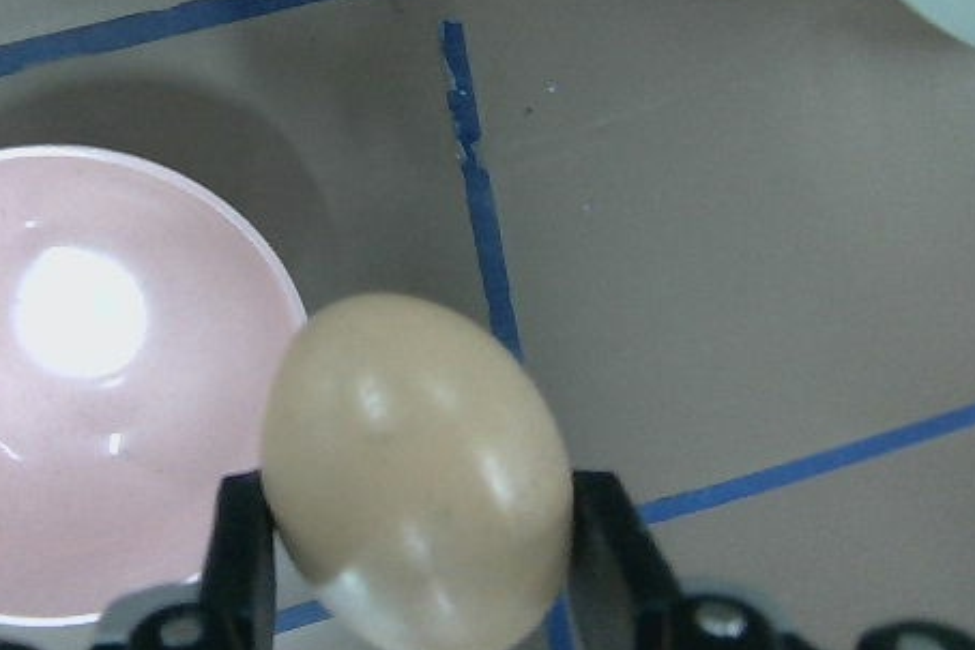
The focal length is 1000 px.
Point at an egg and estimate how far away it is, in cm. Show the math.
Pixel: (417, 490)
Edges: (263, 479), (568, 479)
Size in pixels = 568 - 263 = 305 px
Physical size ≈ 4.8 cm
Distance = focal length · physical size / size in pixels = 1000 · 4.8 / 305 = 15.7 cm
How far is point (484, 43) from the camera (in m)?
0.351
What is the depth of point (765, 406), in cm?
40.0
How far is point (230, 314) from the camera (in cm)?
33.1
